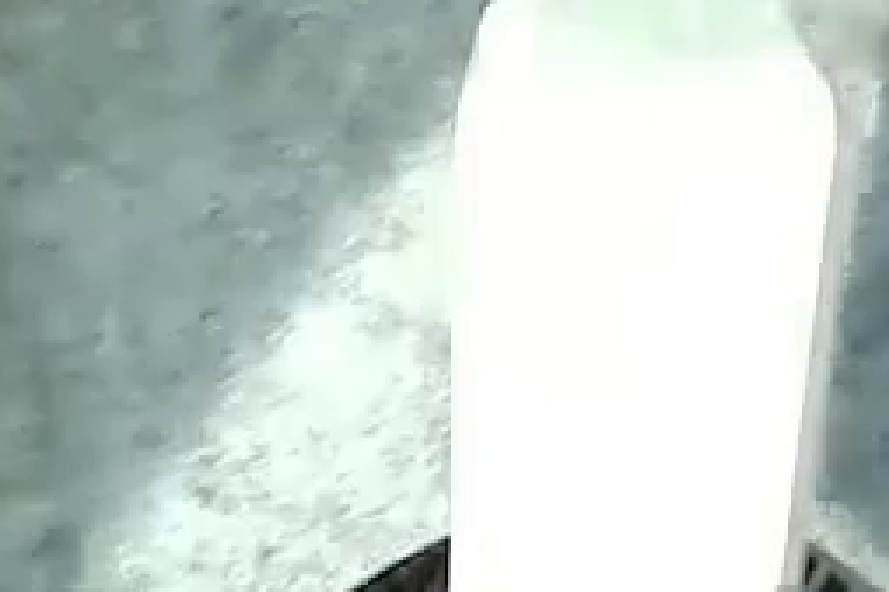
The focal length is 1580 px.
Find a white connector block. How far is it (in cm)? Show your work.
Location: (649, 176)
Endpoints: (452, 394), (823, 401)
Span in the image = √((823 - 452)² + (401 - 394)²) = 371 px
Physical span ≈ 2.5 cm
Depth = focal length × physical span / span in the image = 1580 × 2.5 / 371 = 10.6 cm
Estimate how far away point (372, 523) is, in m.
0.181
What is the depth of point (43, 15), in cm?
16.7
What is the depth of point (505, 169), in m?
0.103
